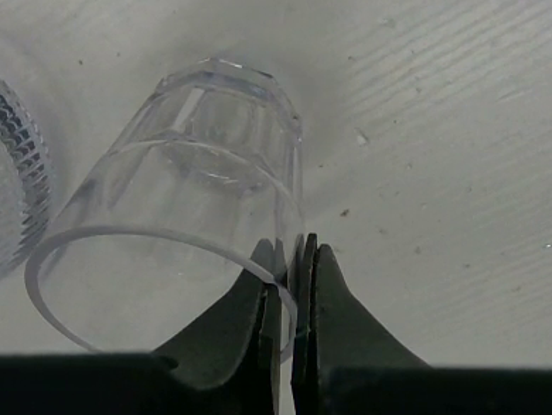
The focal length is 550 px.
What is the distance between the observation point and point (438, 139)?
7.29 inches

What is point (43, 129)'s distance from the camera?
0.631ft

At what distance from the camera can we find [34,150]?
18.8 cm

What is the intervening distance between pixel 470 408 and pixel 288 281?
3.37 inches

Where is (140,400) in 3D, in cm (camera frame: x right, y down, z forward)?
(-0.9, 1.3, 3.8)

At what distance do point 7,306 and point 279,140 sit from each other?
13.7 centimetres

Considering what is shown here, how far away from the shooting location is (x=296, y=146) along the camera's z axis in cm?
18.1

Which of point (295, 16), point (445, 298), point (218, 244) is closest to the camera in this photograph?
point (218, 244)

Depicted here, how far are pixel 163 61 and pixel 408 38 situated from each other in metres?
0.08

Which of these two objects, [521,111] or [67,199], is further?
[67,199]

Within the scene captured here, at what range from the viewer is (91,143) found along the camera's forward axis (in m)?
0.19

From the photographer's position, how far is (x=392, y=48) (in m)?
0.17

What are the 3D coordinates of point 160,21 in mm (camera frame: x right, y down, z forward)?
(-36, -58, 173)

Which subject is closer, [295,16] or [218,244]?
[218,244]

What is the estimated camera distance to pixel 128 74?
0.596ft

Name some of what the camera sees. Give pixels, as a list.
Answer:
- small clear tumbler [194,208]

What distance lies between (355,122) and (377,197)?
3.0 centimetres

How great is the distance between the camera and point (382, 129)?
0.18m
